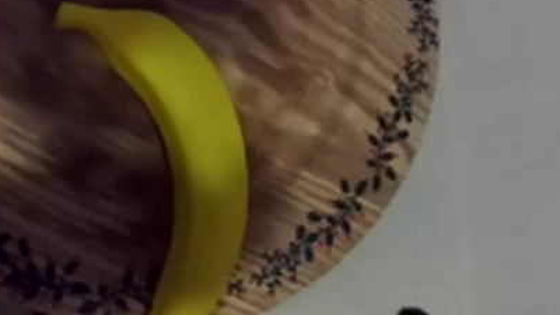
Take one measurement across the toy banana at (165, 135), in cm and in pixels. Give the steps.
Physical size: about 12.5 cm
Edges: (128, 10), (216, 307)
Size in the image = sqrt((216 - 128)^2 + (307 - 10)^2) = 310 px
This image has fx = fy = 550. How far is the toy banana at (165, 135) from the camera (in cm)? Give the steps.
Depth = focal length * physical size / size in the image = 550 * 12.5 / 310 = 22.2 cm
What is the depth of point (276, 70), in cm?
25.1
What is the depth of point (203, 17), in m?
0.23
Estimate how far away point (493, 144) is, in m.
0.32
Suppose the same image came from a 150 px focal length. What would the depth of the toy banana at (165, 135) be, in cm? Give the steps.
Depth = focal length * physical size / size in the image = 150 * 12.5 / 310 = 6.0 cm
